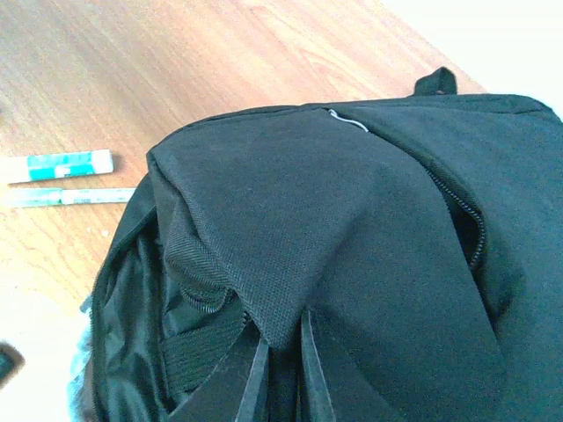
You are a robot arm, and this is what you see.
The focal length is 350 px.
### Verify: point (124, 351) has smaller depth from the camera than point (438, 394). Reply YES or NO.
NO

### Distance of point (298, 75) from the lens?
16.2 inches

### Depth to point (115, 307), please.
9.0 inches

